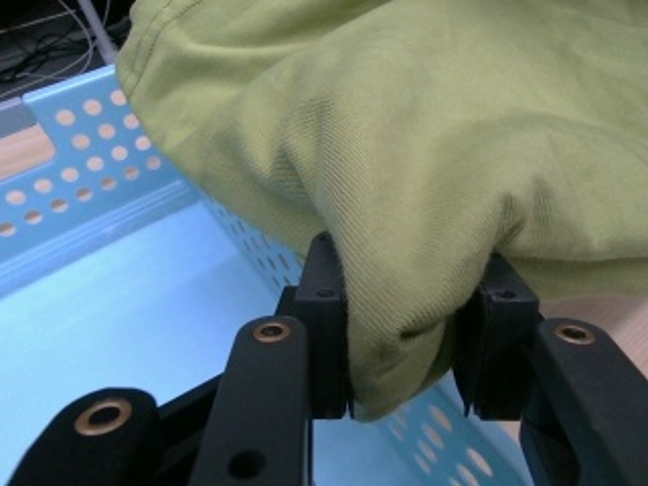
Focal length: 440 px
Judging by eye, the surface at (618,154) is 10.7 centimetres from the camera.
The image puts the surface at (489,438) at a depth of 9.9 centimetres.
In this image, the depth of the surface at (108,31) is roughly 191.5 centimetres.
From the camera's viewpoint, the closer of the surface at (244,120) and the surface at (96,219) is the surface at (244,120).
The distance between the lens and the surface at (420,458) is 15.9 centimetres.
